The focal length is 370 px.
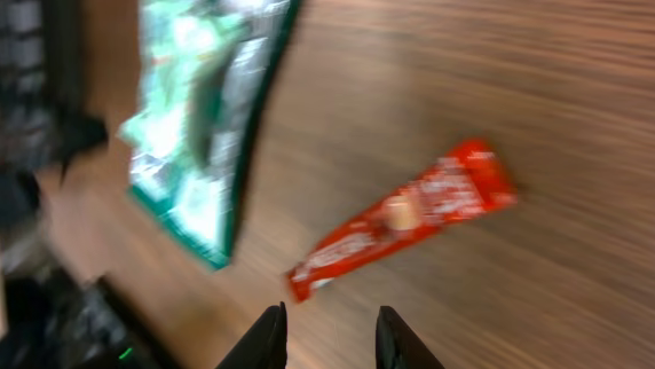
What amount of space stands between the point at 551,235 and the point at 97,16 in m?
0.471

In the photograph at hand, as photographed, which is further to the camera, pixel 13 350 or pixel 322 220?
pixel 13 350

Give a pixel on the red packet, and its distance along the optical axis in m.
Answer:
[409, 217], 0.190 m

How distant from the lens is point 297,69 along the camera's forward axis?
0.236 meters

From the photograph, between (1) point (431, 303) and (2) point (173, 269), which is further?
(2) point (173, 269)

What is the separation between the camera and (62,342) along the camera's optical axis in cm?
203.7

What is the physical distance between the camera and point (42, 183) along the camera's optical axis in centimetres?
61.7

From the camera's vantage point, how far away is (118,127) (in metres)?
0.408

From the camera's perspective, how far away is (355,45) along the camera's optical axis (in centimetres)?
20.7

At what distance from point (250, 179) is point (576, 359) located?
0.725ft

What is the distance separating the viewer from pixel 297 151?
0.246 m

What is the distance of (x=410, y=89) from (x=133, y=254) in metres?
0.385

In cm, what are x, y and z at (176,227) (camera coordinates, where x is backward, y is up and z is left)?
(-33.0, -3.8, 13.4)

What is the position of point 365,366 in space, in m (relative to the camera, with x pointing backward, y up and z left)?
(-0.235, -0.116, -0.025)

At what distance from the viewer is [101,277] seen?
506 mm

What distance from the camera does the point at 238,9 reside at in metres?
0.242

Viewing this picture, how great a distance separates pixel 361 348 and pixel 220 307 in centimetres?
15.3

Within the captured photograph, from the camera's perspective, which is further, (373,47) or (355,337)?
(355,337)
